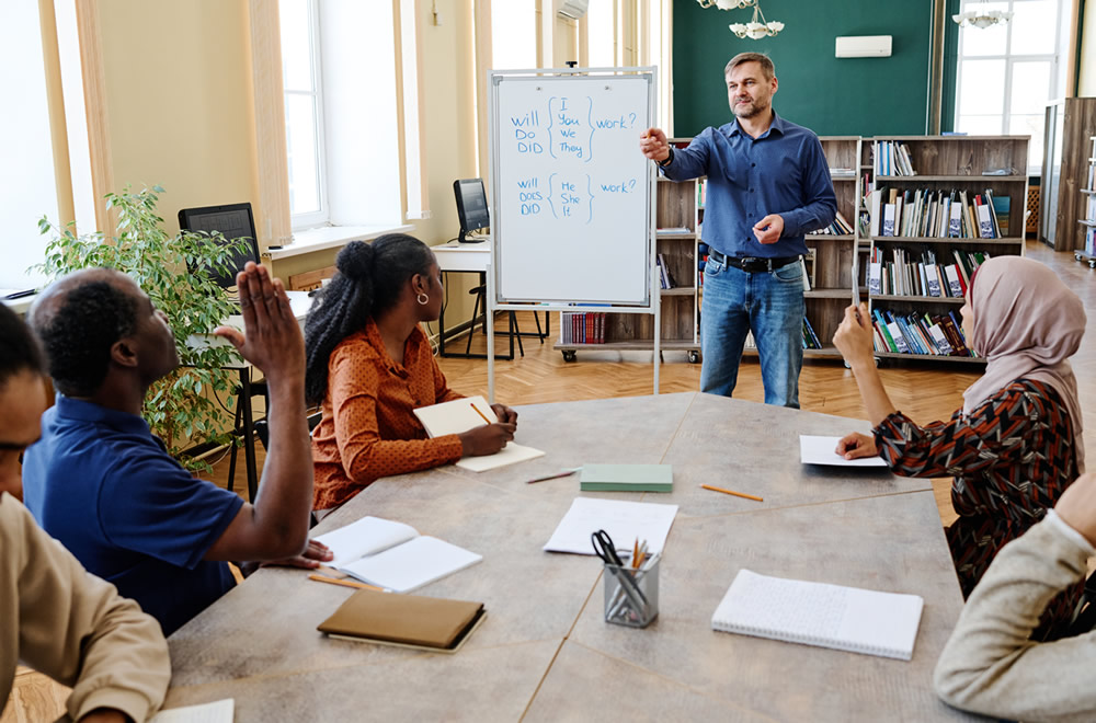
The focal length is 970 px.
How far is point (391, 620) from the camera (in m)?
1.454
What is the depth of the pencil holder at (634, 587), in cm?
145.7
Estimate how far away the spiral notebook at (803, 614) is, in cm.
147.2
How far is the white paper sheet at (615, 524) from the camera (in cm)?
187.9
